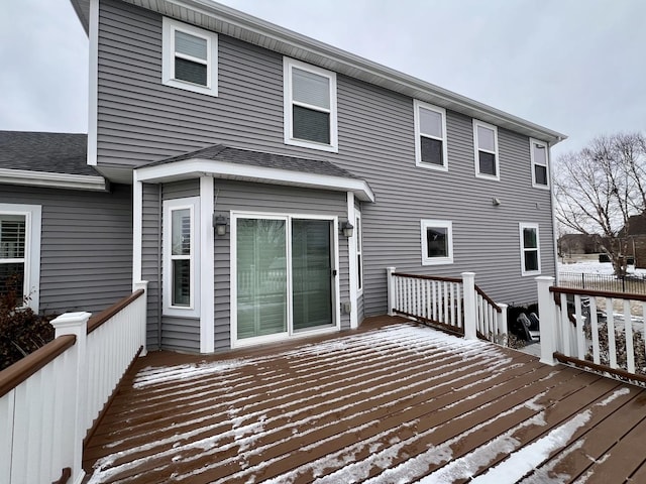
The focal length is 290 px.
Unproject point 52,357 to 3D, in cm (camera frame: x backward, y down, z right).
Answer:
(-146, 59, -137)

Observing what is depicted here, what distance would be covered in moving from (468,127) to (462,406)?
25.6 ft

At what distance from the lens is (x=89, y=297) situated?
4926 mm

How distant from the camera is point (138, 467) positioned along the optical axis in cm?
182

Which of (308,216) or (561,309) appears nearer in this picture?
(561,309)

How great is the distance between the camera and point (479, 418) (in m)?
2.30

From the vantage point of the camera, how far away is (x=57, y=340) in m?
1.60

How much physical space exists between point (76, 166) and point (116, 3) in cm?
270

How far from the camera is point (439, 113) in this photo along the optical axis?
7.59 metres

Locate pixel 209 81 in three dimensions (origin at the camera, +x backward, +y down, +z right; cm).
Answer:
(-489, -274, -193)

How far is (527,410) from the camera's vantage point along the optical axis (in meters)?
2.43

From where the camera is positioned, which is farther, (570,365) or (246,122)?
(246,122)

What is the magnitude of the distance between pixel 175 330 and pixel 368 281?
3.77 m

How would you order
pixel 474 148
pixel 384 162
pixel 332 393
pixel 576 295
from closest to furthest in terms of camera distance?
pixel 332 393 < pixel 576 295 < pixel 384 162 < pixel 474 148

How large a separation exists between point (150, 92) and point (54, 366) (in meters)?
4.49

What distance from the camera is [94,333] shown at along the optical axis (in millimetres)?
2105

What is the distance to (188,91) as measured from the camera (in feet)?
15.7

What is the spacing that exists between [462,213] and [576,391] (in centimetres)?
577

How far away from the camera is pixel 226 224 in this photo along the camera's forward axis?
4035 millimetres

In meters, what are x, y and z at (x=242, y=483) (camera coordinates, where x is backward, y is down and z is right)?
(-1.68, 1.41, -0.47)

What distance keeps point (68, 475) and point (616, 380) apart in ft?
15.2

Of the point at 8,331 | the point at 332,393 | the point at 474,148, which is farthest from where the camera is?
the point at 474,148

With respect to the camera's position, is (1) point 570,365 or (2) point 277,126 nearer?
(1) point 570,365
